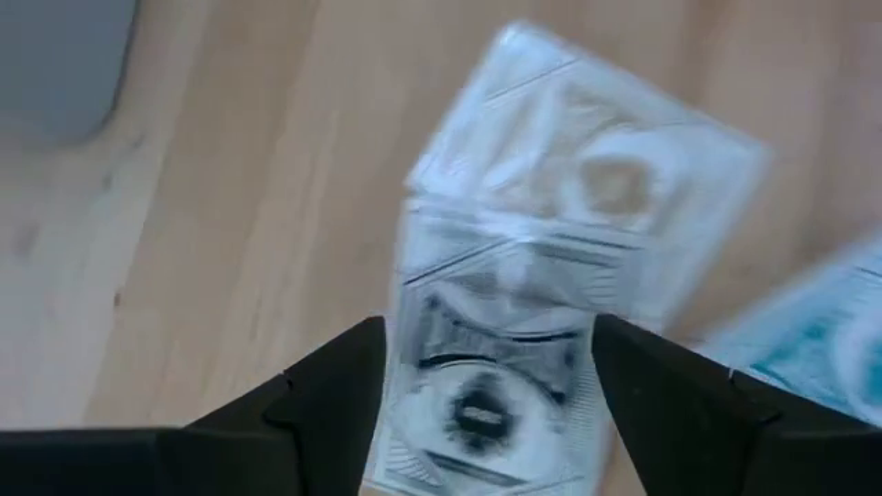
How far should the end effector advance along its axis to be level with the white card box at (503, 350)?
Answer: The white card box at (503, 350) is 0.010 metres ahead.
